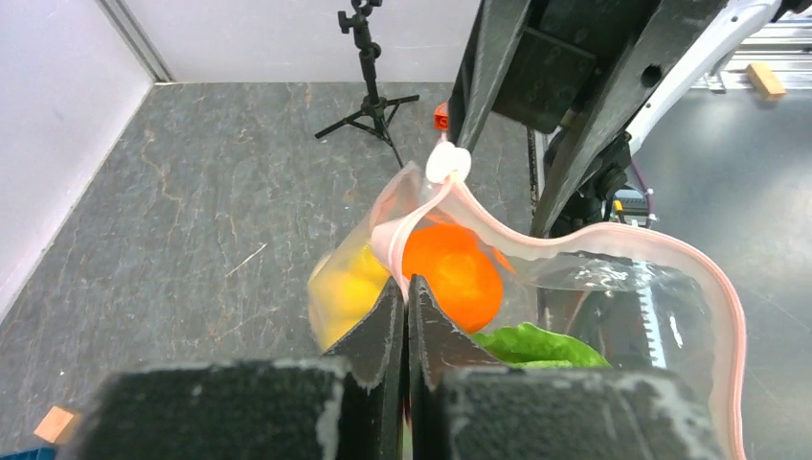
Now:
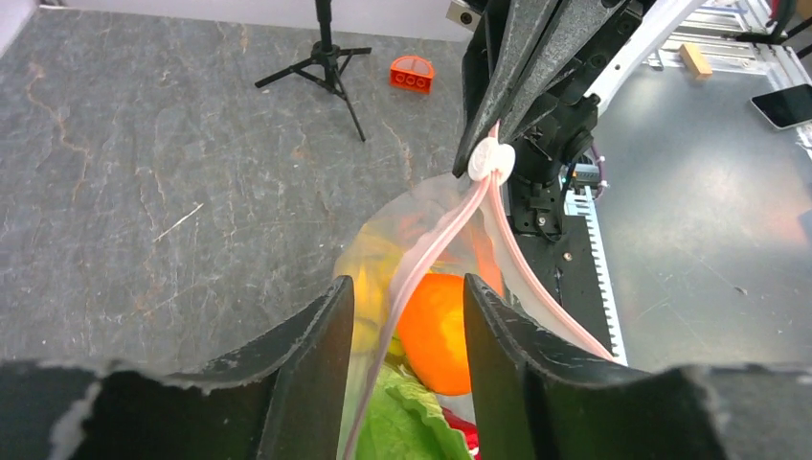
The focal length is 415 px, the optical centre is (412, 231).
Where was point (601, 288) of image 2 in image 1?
[646, 328]
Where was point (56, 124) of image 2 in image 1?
[159, 178]
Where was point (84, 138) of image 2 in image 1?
[179, 189]
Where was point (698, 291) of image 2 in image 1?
[764, 334]
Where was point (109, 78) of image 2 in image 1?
[200, 137]
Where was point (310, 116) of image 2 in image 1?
[361, 161]
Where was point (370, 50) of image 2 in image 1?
[417, 97]
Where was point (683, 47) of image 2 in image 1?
[750, 67]
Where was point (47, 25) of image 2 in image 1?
[159, 98]
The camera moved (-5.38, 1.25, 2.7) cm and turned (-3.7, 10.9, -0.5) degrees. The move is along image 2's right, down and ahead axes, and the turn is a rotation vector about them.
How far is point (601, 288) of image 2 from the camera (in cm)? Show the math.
Same point in image 1: (646, 328)
Lens distortion: small
Without the rotation = (646, 328) rotated by (3.7, -10.9, 0.5) degrees = (548, 295)
Parallax in x = 548 - 601 = -53 px
Pixels from centre = 548 - 412 = 136 px
Depth = (focal length * move right - pixels from centre * move ahead) / parallax = (415 * (-5.38) - 136 * 2.7) / (-53) = (-2232.7 - 367.2) / (-53) = -2599.9 / (-53) = 49.1 cm
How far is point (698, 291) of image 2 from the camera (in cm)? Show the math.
Same point in image 1: (764, 334)
Lens distortion: small
Without the rotation = (764, 334) rotated by (3.7, -10.9, 0.5) degrees = (642, 297)
Parallax in x = 642 - 698 = -56 px
Pixels from centre = 642 - 412 = 230 px
Depth = (focal length * move right - pixels from centre * move ahead) / parallax = (415 * (-5.38) - 230 * 2.7) / (-56) = (-2232.7 - 621) / (-56) = -2853.7 / (-56) = 51.0 cm
